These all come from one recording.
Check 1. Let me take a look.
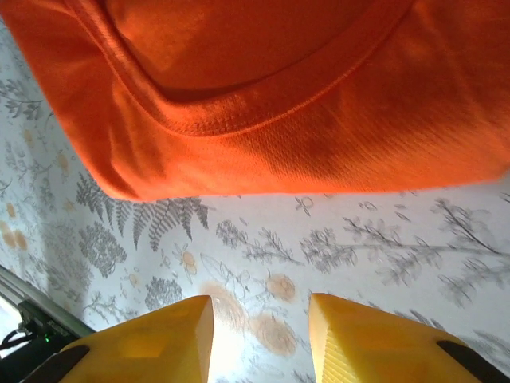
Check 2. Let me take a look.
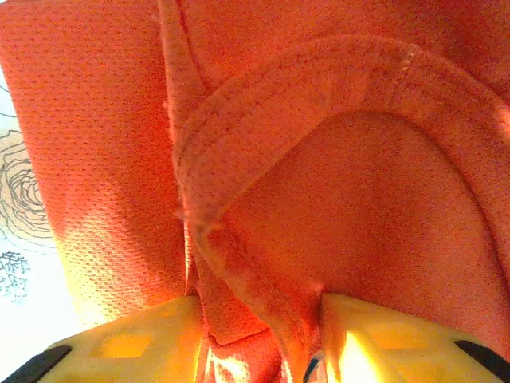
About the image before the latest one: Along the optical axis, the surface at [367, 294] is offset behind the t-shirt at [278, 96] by 5 centimeters.
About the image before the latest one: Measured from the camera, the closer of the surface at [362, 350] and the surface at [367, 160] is the surface at [362, 350].
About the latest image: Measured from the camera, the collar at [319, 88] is 8 centimeters away.
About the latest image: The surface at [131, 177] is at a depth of 8 centimeters.
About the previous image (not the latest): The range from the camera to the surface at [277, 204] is 17 centimeters.
